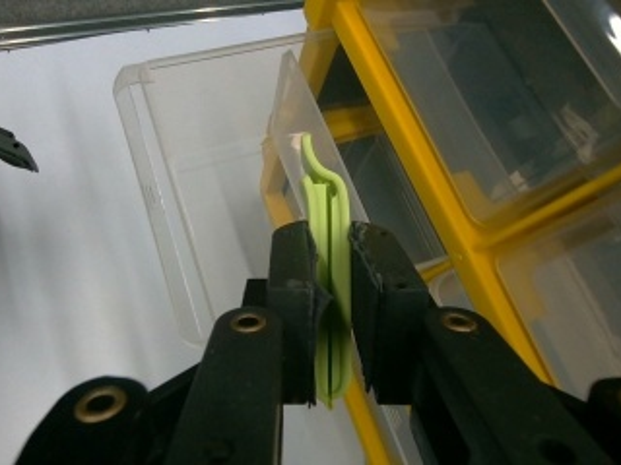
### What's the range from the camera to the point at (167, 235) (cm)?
Roughly 15.4 cm.

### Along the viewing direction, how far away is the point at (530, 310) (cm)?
About 14.5 cm from the camera.

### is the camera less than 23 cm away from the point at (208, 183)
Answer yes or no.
no

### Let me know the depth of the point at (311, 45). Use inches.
The point at (311, 45) sits about 8.0 in away.

